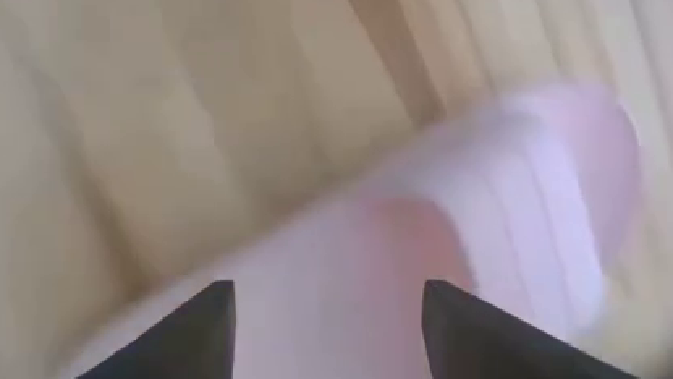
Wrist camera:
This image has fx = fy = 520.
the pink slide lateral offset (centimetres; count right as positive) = 8
